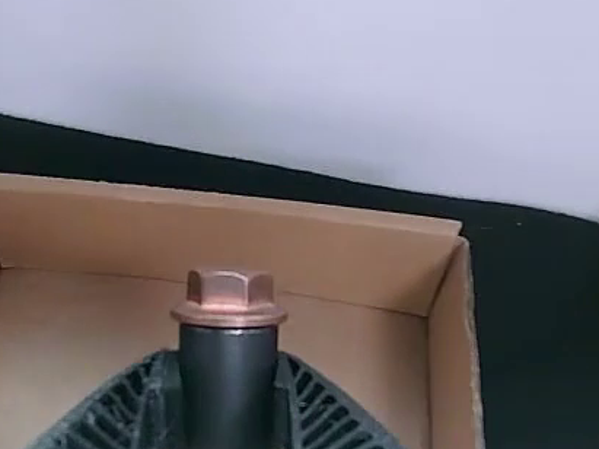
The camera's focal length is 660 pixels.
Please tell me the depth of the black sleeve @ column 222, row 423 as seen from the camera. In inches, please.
4.6
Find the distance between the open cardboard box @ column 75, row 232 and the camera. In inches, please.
9.0
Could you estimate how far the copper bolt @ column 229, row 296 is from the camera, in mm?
117
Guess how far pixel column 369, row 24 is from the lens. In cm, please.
22.3
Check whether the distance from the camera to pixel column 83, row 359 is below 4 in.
No
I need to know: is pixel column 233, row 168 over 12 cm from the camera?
Yes
